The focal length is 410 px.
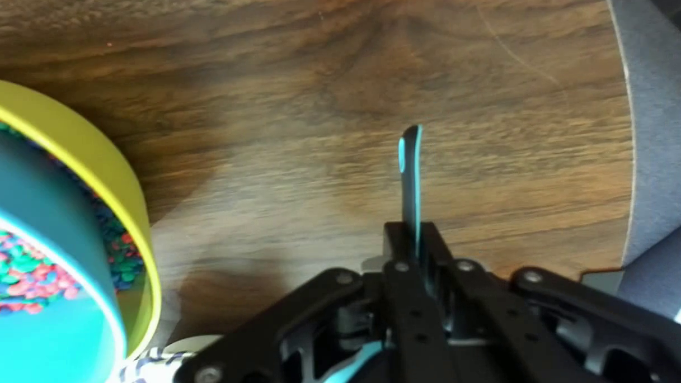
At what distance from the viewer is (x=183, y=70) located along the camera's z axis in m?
0.20

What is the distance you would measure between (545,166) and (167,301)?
0.845 feet

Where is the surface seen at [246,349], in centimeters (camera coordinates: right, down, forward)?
(-2.1, 3.5, 8.9)

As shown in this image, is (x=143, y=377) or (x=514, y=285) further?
(x=143, y=377)

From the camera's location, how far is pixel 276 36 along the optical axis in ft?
0.62

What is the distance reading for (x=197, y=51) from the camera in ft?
0.63

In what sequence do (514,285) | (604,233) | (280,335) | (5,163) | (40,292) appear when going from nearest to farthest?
(280,335) → (514,285) → (5,163) → (40,292) → (604,233)

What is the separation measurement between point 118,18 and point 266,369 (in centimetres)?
17.3

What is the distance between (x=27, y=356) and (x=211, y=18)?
0.20 m

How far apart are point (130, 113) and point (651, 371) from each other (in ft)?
0.75

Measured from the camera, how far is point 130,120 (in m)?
0.21

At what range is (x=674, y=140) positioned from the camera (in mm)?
848

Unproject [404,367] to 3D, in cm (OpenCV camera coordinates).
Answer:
(1.2, 3.3, 7.6)

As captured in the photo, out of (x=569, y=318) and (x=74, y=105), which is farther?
(x=74, y=105)

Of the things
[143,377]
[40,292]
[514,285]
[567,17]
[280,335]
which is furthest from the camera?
[143,377]

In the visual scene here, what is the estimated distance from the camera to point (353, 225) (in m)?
0.25

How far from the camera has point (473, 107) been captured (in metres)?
0.21

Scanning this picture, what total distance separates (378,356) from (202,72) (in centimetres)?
16.1

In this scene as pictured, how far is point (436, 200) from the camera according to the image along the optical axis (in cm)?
24.2

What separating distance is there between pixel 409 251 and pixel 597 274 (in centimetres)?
20.2

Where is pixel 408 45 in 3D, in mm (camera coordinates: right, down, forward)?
(32, -68, 193)

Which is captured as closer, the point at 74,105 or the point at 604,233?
the point at 74,105

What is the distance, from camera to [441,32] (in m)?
0.19
